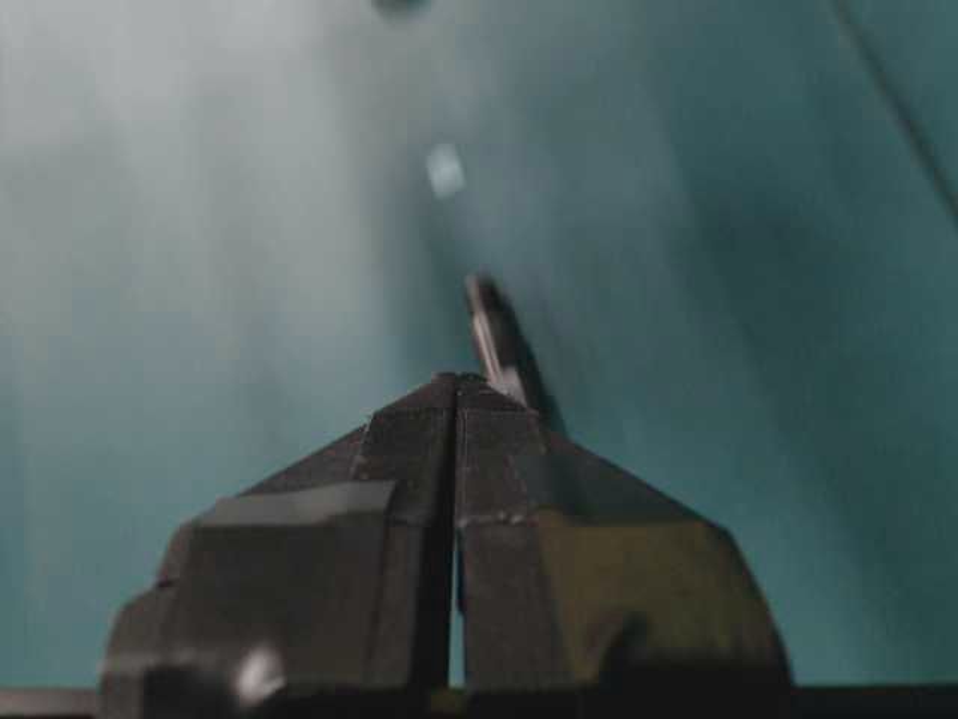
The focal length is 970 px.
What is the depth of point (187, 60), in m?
0.39
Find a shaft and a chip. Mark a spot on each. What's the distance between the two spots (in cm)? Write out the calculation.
Shaft: at (494, 334), depth ≈ 32.5 cm
Chip: at (445, 168), depth ≈ 35.4 cm
Offset in the image plane ≈ 6.4 cm
Depth offset = 35.4 - 32.5 = 2.9 cm
Distance = √(offset in the image plane² + depth offset²) = √(6.4² + 2.9²) = 7.0 cm
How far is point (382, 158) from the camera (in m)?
0.36
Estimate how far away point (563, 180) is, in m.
0.34
